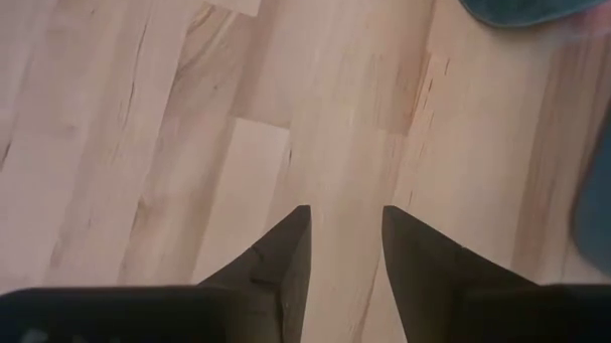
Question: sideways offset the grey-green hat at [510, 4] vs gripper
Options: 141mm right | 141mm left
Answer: 141mm right

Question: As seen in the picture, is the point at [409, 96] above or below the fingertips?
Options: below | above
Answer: above

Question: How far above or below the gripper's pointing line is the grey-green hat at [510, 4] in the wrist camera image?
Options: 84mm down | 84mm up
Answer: 84mm up

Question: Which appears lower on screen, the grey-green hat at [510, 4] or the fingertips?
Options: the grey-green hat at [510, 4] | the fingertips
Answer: the fingertips

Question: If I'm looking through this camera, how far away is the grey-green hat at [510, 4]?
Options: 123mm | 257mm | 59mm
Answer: 257mm

